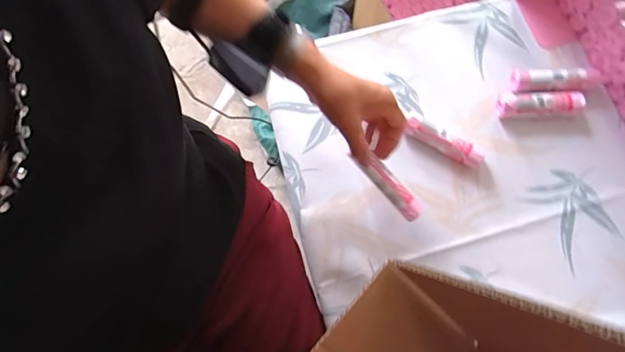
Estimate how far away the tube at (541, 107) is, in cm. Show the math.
Edges: (496, 107), (586, 101)
Physical size ≈ 12.9 cm
Size in pixels = √((586 − 496)² + (107 − 101)²) = 90 px
Focal length ≈ 390 px
Depth = focal length × physical size / size in pixels = 390 × 12.9 / 90 = 55.9 cm
